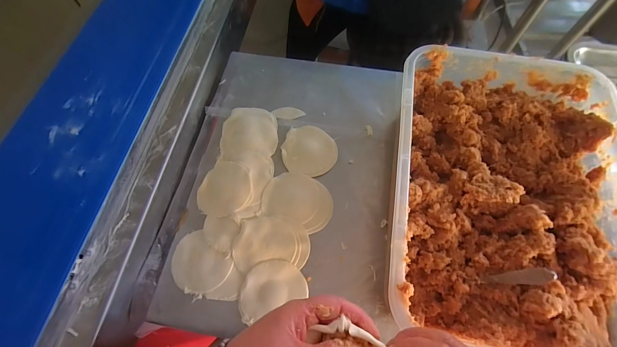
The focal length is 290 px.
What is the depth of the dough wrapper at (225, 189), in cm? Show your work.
Edges: (196, 192), (253, 192)
Actual size ≈ 8.6 cm
Size in pixels = 253 - 196 = 57 px
Distance = focal length * actual size / size in pixels = 290 * 8.6 / 57 = 43.8 cm
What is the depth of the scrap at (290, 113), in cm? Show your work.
Edges: (271, 113), (305, 113)
Actual size ≈ 6.0 cm
Size in pixels = 305 - 271 = 34 px
Distance = focal length * actual size / size in pixels = 290 * 6.0 / 34 = 51.2 cm
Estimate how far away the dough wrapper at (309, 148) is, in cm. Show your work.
Edges: (280, 150), (338, 150)
Actual size ≈ 9.5 cm
Size in pixels = 338 - 280 = 58 px
Distance = focal length * actual size / size in pixels = 290 * 9.5 / 58 = 47.5 cm
